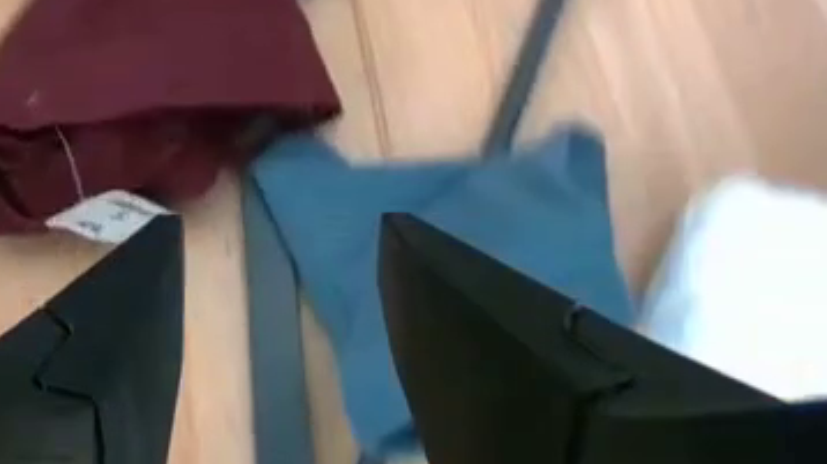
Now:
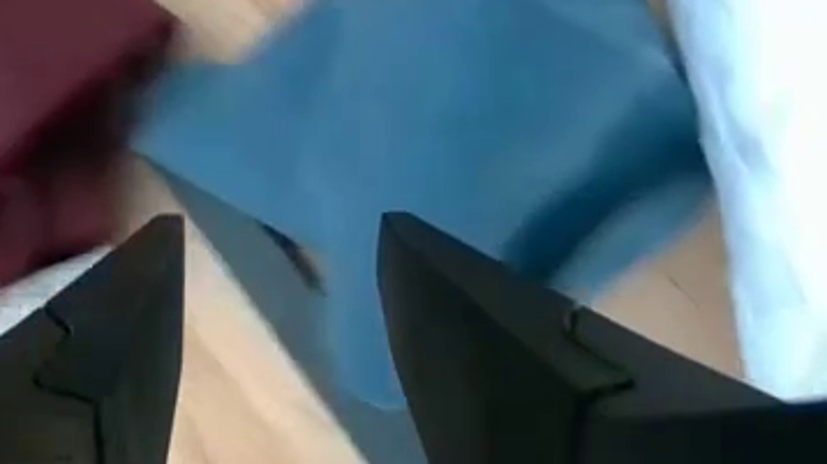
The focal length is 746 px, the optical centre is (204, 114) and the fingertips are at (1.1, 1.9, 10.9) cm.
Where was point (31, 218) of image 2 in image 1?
[166, 159]
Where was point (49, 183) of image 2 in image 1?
[191, 148]
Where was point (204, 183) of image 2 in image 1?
[284, 225]
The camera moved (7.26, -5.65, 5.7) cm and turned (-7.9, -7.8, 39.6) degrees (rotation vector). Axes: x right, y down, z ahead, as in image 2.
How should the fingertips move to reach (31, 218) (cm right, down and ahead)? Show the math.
Same point in image 1: (166, 159)
Lens distortion: small
With the camera's turn undone = (166, 159) rotated by (7.9, 7.8, -39.6) degrees = (263, 44)
Disparity in x = 263 - 31 = 232 px
Pixels from centre = 263 - 204 = 59 px
Depth = (focal length * move right - pixels from centre * move ahead) / disparity = (746 * 7.26 - 59 * 5.7) / 232 = (5415.96 - 336.3) / 232 = 5079.66 / 232 = 21.9 cm
Right of the camera = (x - centre x) * depth / focal length = (31 - 204) * 21.9 / 746 = -5.1 cm
Down from the camera = (y - centre y) * depth / focal length = (218 - 114) * 21.9 / 746 = 3.1 cm
From the fingertips = (right, down, depth) - fingertips = (-5.1, 3.1, 21.9) - (1.1, 1.9, 10.9) = (-6.2, 1.2, 11.0) cm
Between the fingers? no
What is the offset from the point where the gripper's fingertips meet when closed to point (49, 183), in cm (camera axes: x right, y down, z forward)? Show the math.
Same point in image 1: (191, 148)
Lens distortion: small
With the camera's turn undone = (191, 148) rotated by (7.9, 7.8, -39.6) degrees = (276, 19)
Disparity in x = 276 - 49 = 227 px
Pixels from centre = 276 - 204 = 72 px
Depth = (focal length * move right - pixels from centre * move ahead) / disparity = (746 * 7.26 - 72 * 5.7) / 227 = (5415.96 - 410.4) / 227 = 5005.56 / 227 = 22.1 cm
Right of the camera = (x - centre x) * depth / focal length = (49 - 204) * 22.1 / 746 = -4.6 cm
Down from the camera = (y - centre y) * depth / focal length = (183 - 114) * 22.1 / 746 = 2.0 cm
From the fingertips = (right, down, depth) - fingertips = (-4.6, 2.0, 22.1) - (1.1, 1.9, 10.9) = (-5.7, 0.1, 11.2) cm
Between the fingers? no
